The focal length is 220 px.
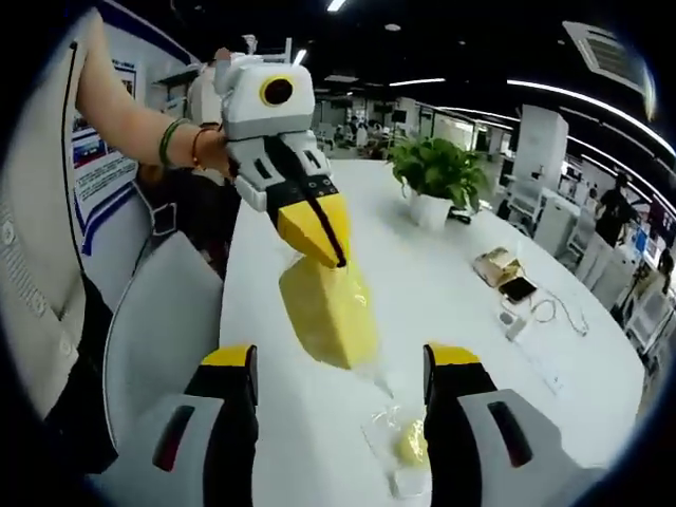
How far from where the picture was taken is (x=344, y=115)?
5129 millimetres

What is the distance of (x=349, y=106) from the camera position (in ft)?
16.256

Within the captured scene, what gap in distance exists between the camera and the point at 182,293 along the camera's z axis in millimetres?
349

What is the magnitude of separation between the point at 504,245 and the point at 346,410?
2.640ft

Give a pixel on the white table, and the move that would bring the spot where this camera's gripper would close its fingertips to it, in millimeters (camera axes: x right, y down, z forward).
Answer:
(445, 305), offset (226, 69, 320)

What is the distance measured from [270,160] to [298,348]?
1.024 feet

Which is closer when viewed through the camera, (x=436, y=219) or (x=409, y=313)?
(x=409, y=313)

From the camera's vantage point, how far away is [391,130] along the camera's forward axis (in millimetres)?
5085

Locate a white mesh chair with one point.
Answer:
[160,317]

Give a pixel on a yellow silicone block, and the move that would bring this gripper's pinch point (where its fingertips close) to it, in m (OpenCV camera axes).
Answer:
(330, 310), offset (-0.018, -0.015, 0.019)

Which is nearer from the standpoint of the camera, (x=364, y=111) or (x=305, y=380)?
(x=305, y=380)

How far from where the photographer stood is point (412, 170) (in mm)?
675

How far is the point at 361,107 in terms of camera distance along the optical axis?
16.182 ft

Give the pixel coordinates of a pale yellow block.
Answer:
[407,448]

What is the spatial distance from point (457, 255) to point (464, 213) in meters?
0.331

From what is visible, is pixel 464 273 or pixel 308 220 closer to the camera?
pixel 308 220

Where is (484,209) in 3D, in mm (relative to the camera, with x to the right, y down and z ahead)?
(785, -220, 1009)

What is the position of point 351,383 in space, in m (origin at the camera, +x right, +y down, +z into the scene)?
(0.019, 0.210, 0.304)

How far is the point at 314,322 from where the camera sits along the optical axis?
0.517 ft

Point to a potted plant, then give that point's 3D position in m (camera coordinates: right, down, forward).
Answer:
[438, 169], at (0.300, -0.244, 0.594)

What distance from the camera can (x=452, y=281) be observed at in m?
0.519

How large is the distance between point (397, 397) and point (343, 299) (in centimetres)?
25.1
